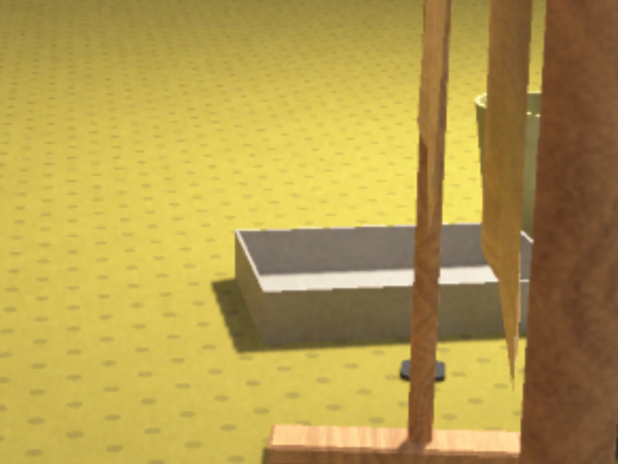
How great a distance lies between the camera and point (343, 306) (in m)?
0.997

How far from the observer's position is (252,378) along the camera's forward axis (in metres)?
0.939

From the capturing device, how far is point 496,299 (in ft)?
3.329

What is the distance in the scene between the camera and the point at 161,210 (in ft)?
4.224

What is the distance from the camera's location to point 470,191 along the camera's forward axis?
1.364 meters

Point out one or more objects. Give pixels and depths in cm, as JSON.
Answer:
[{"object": "tray", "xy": [365, 265], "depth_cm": 113.6}]

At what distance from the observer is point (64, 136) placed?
1.536 metres

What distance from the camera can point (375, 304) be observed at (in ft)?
3.282

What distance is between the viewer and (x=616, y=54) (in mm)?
198
